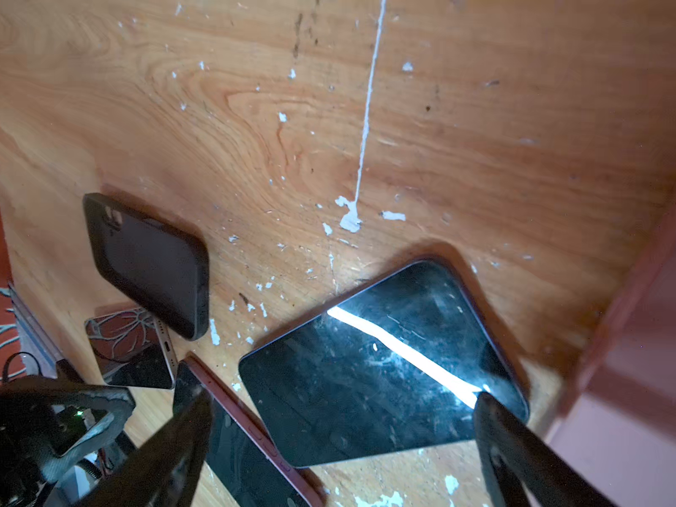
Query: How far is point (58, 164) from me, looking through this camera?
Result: 28.8 centimetres.
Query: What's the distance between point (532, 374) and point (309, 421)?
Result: 11.6 centimetres.
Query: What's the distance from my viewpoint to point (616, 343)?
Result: 9.1 centimetres.
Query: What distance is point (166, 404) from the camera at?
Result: 27.7 centimetres.
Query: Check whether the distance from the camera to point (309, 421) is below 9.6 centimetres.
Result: No.
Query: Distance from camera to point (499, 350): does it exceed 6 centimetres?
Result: Yes.
